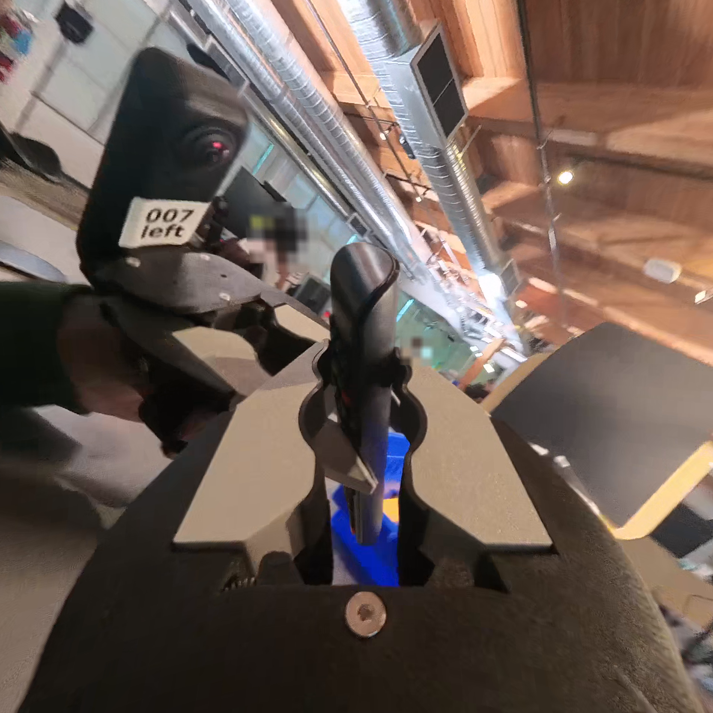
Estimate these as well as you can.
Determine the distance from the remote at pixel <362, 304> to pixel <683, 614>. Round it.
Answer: 223cm
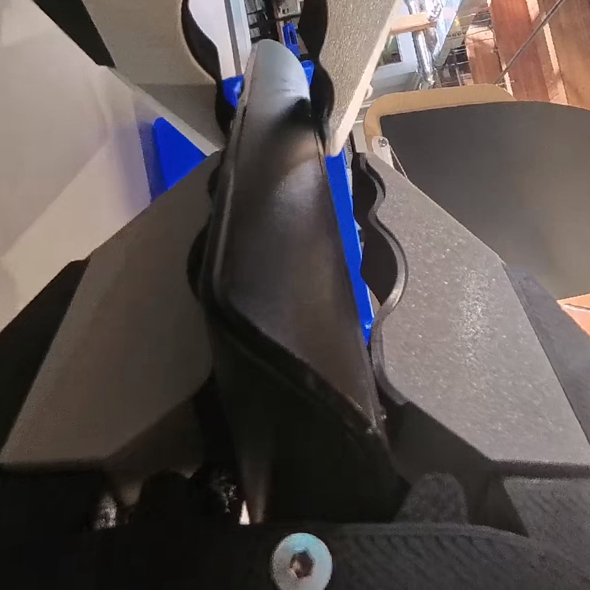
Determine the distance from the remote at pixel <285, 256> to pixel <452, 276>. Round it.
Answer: 3cm
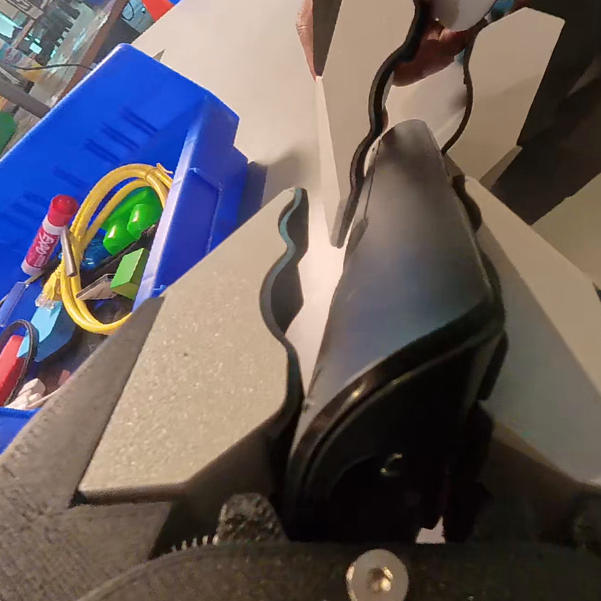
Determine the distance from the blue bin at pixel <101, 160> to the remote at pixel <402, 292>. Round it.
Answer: 36cm
